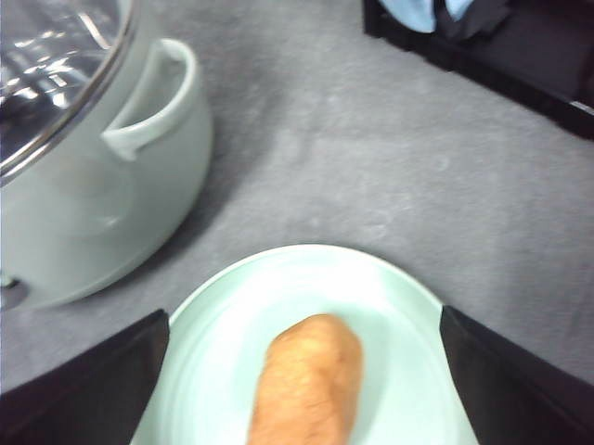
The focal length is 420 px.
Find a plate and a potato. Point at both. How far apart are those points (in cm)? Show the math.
Plate: at (400, 307), depth ≈ 26.2 cm
Potato: at (307, 380), depth ≈ 20.7 cm
Offset across the image ≈ 6.3 cm
Depth offset = 26.2 − 20.7 = 5.5 cm
Straight-line distance = √(offset across the image² + depth offset²) = √(6.3² + 5.5²) = 8.4 cm
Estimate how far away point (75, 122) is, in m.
0.206
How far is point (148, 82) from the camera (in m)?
0.236
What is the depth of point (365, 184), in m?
0.319
